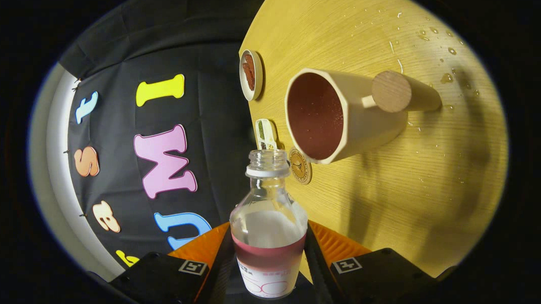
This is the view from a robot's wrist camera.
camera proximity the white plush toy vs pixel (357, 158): Not in view.
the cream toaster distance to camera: Cream toaster not visible.
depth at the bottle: 3.9 in.
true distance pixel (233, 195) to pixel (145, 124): 22.9 in.
